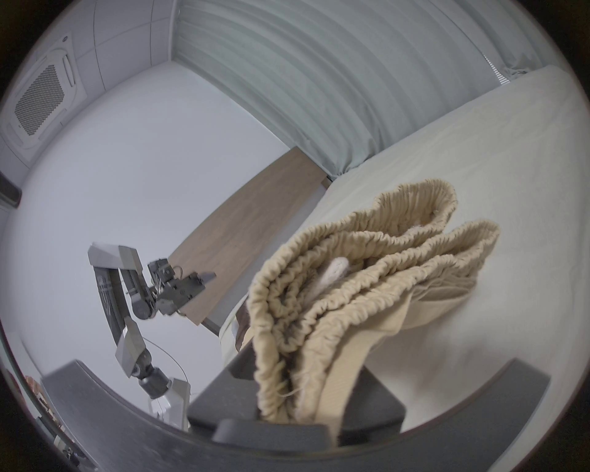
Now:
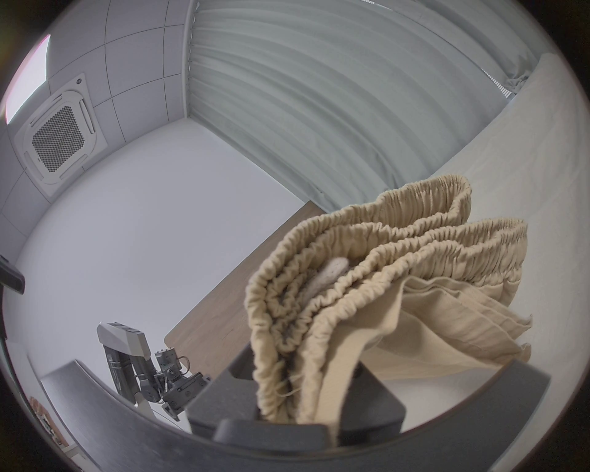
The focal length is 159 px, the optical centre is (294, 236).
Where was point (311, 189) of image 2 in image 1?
[298, 134]
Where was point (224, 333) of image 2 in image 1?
[210, 267]
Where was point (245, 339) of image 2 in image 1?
[230, 272]
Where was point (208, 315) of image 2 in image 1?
[194, 250]
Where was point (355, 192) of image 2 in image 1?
[340, 140]
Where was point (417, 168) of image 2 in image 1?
[402, 124]
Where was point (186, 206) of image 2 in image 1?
[170, 146]
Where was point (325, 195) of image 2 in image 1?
[311, 142]
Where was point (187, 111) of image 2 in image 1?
[171, 55]
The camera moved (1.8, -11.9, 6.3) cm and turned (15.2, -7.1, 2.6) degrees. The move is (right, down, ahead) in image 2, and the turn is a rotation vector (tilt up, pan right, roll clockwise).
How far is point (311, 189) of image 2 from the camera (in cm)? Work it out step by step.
In image 1: (298, 134)
Lens distortion: too large to triangulate
Estimated depth ~ 132.4 cm
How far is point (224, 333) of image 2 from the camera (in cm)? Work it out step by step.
In image 1: (210, 267)
Lens distortion: too large to triangulate
Estimated depth ~ 76.7 cm
